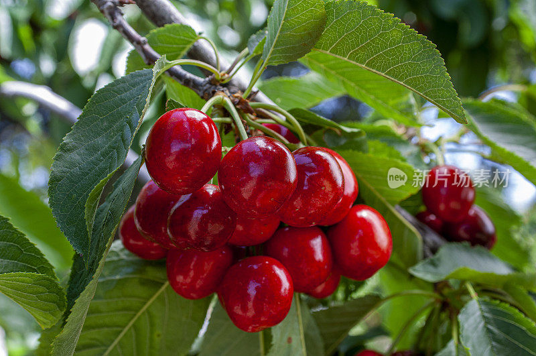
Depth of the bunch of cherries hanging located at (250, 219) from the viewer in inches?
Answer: 7.2 inches.
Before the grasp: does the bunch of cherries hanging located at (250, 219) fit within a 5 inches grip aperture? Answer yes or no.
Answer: Yes.
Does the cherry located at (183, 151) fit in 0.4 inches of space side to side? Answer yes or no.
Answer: No.
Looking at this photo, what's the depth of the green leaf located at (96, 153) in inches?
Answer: 6.5 inches.
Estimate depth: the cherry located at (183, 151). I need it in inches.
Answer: 6.2 inches.
